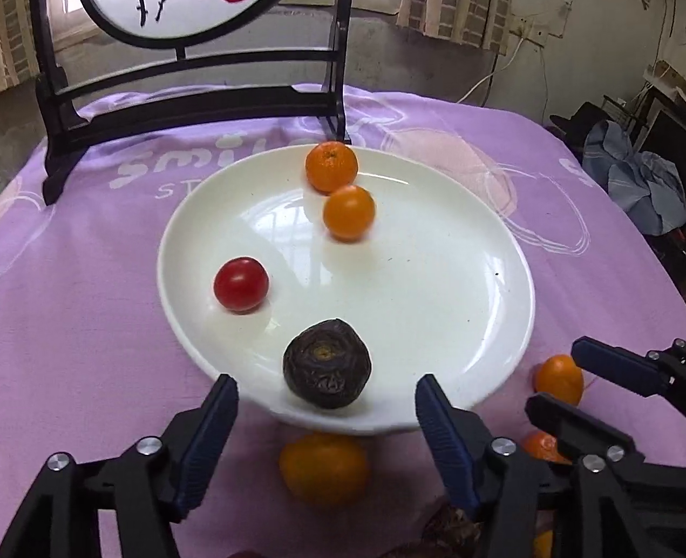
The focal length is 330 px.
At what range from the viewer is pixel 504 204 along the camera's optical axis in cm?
31.4

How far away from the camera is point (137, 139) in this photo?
0.330 m

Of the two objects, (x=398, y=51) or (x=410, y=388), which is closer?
(x=410, y=388)

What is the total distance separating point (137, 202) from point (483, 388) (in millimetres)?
304

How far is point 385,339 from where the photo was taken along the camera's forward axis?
0.653 ft

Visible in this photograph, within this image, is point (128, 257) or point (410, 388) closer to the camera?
point (410, 388)

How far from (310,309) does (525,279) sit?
15.1 centimetres

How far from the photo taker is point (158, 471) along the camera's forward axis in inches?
2.46

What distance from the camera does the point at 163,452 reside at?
66mm

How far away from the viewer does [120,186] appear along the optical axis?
270mm

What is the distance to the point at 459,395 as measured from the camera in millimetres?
155

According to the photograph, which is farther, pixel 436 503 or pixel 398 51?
pixel 398 51

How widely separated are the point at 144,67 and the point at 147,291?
0.254 metres

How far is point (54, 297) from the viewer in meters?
0.181

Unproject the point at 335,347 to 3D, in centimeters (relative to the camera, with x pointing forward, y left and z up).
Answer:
(16.2, 0.4, -3.4)

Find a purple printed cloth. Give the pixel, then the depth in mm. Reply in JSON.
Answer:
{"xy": [60, 331], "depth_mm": 167}

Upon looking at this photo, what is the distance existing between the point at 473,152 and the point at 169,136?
369 millimetres

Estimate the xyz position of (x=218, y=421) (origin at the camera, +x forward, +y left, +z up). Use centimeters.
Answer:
(8.7, 3.7, -4.2)
